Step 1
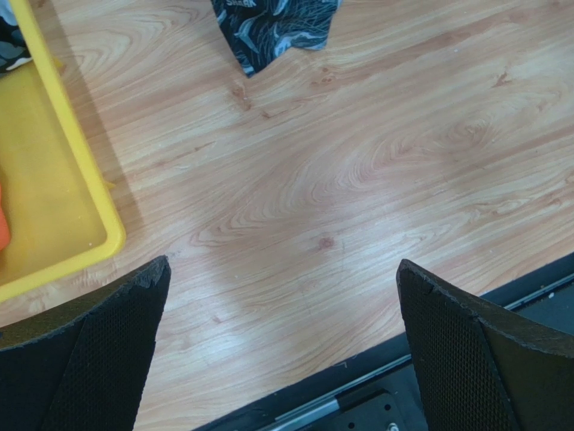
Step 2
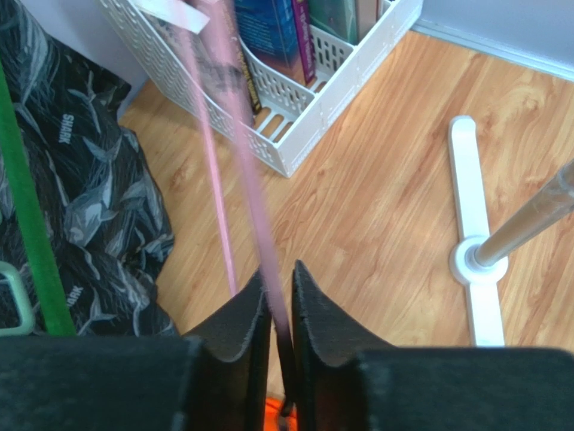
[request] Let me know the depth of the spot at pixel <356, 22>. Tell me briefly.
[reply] Approximately 46.4 cm.
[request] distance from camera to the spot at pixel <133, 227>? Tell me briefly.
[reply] 42.4 cm from the camera.
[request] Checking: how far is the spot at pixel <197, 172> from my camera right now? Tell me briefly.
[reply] The depth is 56.1 cm.
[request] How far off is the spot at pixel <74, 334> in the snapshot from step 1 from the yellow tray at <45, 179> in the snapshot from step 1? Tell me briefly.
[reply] That's roughly 34.2 cm.
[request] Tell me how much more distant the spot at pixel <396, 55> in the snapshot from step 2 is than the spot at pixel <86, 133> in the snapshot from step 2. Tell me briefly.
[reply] The gap is 21.7 cm.
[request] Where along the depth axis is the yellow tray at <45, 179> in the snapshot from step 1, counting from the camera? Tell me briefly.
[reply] 36.4 cm from the camera.
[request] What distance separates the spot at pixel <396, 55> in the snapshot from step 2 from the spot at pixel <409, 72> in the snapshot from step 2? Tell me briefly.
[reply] Somewhere around 3.6 cm.
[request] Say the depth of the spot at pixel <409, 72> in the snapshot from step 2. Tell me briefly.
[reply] Somewhere near 55.7 cm.
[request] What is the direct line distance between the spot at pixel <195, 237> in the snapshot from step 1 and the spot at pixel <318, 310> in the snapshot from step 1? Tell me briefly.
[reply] It comes to 14.2 cm.
